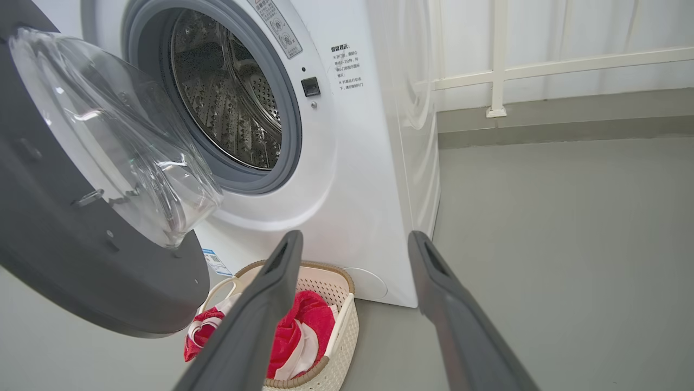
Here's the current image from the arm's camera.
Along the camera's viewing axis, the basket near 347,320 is 0.452 meters out.
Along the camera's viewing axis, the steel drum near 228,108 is 0.715 meters out.
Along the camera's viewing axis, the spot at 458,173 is 0.956 meters out.
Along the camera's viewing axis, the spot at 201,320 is 0.481 meters out.
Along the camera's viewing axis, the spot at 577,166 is 0.813 meters out.
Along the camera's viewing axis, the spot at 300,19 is 0.311 meters out.
